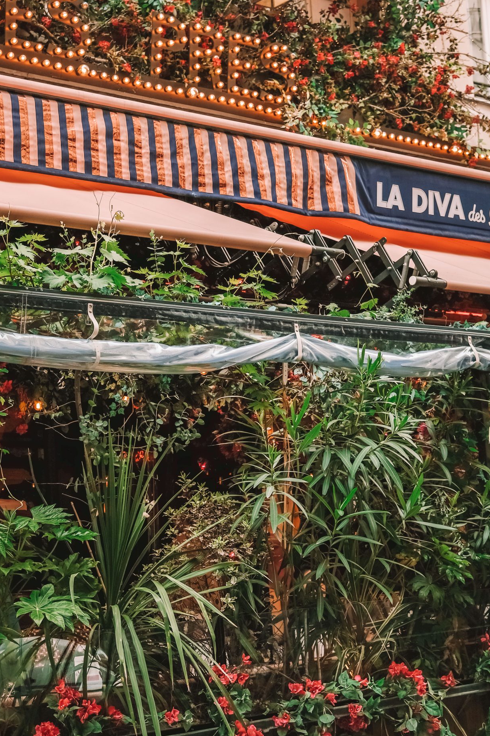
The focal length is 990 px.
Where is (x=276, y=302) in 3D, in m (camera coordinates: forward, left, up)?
(7.93, -0.25, 0.52)

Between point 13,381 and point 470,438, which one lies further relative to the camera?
point 470,438

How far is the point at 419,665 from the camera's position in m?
4.85

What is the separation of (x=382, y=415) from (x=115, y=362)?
140 centimetres

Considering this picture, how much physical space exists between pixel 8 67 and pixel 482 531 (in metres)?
4.93

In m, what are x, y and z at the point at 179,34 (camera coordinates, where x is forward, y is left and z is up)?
(8.28, 0.55, 2.80)

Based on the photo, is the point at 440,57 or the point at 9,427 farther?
the point at 440,57

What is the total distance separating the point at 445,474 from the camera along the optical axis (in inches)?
197

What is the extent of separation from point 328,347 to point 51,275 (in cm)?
129

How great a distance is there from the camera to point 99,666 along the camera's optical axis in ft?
13.0

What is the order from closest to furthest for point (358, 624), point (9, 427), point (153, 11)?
1. point (358, 624)
2. point (9, 427)
3. point (153, 11)

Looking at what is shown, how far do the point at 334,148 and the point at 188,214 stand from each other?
5.87ft

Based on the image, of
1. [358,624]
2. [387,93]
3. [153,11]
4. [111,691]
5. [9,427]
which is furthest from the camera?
[387,93]

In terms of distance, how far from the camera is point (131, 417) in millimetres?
4690

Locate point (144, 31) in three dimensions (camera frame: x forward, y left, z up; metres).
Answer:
(8.10, 0.83, 2.76)

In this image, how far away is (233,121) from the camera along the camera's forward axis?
7.58 meters

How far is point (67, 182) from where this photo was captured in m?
6.69

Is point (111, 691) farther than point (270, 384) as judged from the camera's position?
No

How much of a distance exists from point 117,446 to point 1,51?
4324 millimetres

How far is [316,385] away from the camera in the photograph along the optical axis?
4.75 meters

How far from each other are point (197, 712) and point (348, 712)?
748mm

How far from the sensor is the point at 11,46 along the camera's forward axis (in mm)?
7374

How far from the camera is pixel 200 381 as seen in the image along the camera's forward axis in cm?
461
